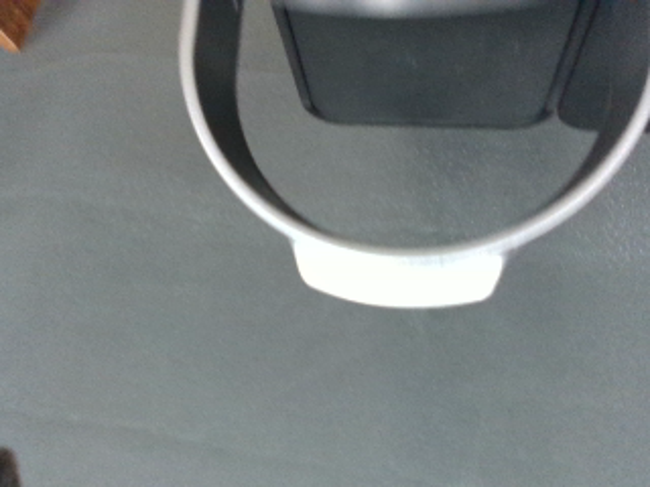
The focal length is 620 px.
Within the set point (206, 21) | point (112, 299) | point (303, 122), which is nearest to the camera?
point (206, 21)

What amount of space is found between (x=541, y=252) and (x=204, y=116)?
10.82 inches

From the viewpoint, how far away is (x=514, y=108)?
0.289 meters

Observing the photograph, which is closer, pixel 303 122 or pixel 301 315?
pixel 301 315

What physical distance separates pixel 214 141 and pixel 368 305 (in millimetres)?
231

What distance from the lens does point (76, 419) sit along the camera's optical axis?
37.5 centimetres

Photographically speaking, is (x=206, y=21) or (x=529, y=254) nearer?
(x=206, y=21)

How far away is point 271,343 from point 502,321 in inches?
5.46

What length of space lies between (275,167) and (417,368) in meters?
0.170

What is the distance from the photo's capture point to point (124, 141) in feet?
1.466

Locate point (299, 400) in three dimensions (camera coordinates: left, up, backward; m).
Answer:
(0.021, -0.092, -0.362)

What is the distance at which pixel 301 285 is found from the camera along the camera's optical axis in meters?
0.390

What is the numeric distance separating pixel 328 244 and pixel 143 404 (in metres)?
0.267

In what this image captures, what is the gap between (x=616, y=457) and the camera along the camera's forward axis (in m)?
0.334

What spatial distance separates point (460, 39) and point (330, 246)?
0.138m

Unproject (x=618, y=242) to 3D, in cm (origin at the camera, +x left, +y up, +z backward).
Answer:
(-17.3, 0.0, -38.4)

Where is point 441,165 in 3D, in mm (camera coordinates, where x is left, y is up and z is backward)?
(-69, 50, -404)

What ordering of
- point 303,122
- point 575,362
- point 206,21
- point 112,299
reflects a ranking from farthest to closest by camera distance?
point 303,122, point 112,299, point 575,362, point 206,21

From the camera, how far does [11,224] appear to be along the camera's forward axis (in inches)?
16.96

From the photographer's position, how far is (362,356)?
0.365 meters

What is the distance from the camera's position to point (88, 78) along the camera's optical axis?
48.2 centimetres

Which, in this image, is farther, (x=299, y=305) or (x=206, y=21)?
(x=299, y=305)

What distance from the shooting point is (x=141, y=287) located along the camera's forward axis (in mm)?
402
